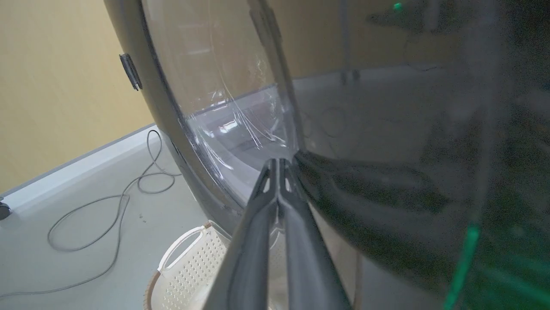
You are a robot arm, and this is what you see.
Q1. What's the depth to the point at (x=52, y=63)? Use centimetres. No need to be exact.
A1. 69 centimetres

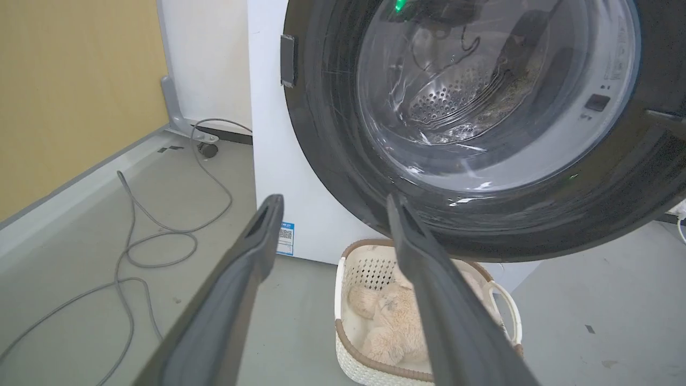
Q2. What's the depth to the door @ (x=332, y=134)? Use centimetres. No need to be exact.
A2. 39 centimetres

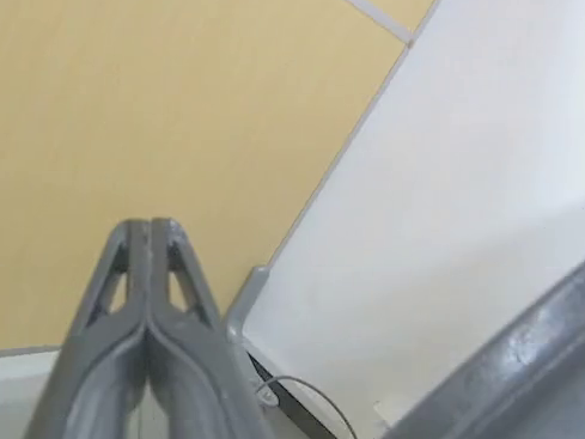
Q3. What's the depth to the point at (x=354, y=413)? Use centimetres. No need to be exact.
A3. 123 centimetres

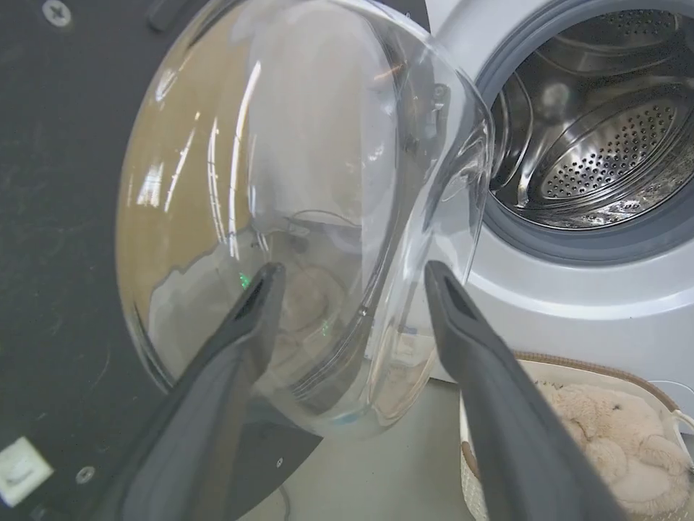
Q4. What's the depth to the point at (x=559, y=51)? Use centimetres. No need to be exact.
A4. 64 centimetres

